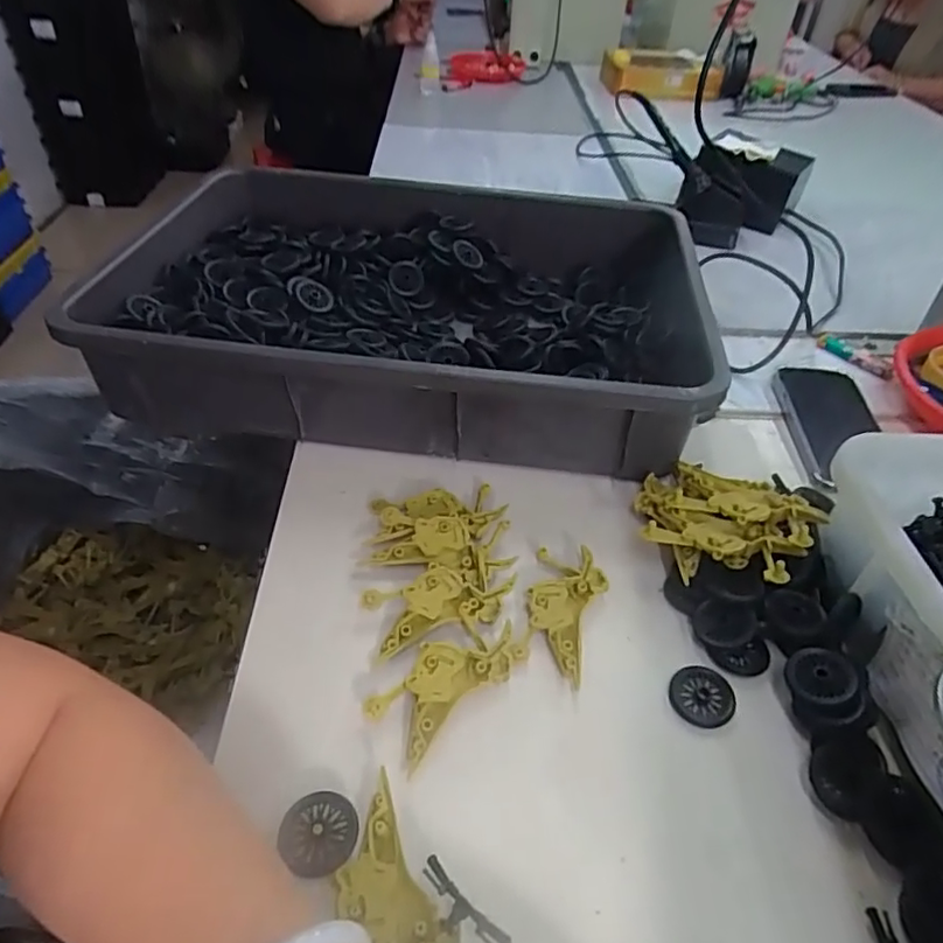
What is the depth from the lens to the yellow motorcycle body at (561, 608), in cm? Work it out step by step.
Edge pixels: (587, 548), (557, 667)
True span parallel to the image plane ~ 8.1 cm
Span in pixels = sqrt((587 - 557)**2 + (667 - 548)**2) = 123 px
Focal length ~ 660 px
Depth = focal length * true span / span in pixels = 660 * 8.1 / 123 = 43.5 cm
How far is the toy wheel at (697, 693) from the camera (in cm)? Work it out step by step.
Edge pixels: (668, 697), (735, 697)
True span parallel to the image plane ~ 4.1 cm
Span in pixels = 735 - 668 = 67 px
Depth = focal length * true span / span in pixels = 660 * 4.1 / 67 = 40.4 cm
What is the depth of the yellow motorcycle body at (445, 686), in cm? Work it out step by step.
Edge pixels: (406, 760), (527, 640)
True span parallel to the image plane ~ 10.1 cm
Span in pixels = sqrt((527 - 406)**2 + (760 - 640)**2) = 170 px
Depth = focal length * true span / span in pixels = 660 * 10.1 / 170 = 39.2 cm
